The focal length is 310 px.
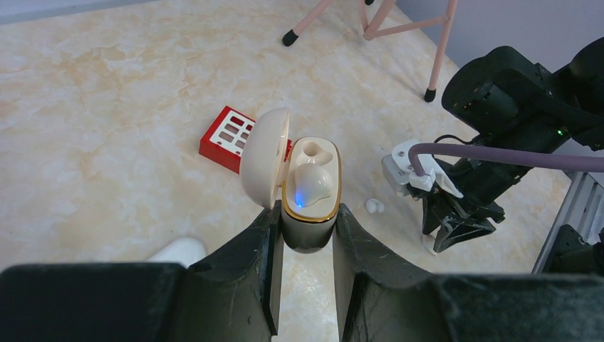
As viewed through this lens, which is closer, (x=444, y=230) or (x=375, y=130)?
(x=444, y=230)

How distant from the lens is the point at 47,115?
340 mm

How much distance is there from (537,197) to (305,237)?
2.130ft

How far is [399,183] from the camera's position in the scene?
11.53 inches

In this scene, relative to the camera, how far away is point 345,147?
47.3 centimetres

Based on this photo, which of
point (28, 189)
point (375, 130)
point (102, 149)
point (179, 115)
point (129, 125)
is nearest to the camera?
point (28, 189)

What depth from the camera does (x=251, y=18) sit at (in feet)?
1.766

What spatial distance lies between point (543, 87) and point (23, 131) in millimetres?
510

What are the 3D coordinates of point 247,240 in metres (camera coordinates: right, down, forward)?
(-0.019, 0.022, 0.098)

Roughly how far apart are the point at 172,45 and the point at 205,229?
0.282m

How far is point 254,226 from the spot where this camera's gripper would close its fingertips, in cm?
4.1

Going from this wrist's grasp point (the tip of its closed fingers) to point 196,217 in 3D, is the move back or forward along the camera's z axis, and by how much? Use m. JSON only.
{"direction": "forward", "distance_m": 0.197}

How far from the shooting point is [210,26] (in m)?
0.494

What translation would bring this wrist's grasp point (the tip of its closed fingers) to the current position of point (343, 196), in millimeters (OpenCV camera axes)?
(51, 16, 281)

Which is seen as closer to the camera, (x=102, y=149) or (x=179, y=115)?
(x=102, y=149)

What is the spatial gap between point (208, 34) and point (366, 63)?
293 mm

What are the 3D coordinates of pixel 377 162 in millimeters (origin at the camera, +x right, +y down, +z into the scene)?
(111, -14, 484)

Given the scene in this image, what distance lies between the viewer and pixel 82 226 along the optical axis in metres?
0.303

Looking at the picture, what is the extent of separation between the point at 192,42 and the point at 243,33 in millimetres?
90

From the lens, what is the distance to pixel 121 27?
0.432m

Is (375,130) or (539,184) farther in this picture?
(539,184)

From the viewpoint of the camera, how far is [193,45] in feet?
1.518

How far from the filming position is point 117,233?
311 mm

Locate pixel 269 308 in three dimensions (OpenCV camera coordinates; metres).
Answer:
(-0.012, 0.043, 0.096)

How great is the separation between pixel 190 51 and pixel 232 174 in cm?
21.0

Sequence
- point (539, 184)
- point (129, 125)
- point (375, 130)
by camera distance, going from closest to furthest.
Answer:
point (129, 125) < point (375, 130) < point (539, 184)

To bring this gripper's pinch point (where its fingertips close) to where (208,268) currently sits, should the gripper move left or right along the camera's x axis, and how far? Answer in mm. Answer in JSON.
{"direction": "left", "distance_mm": 24}
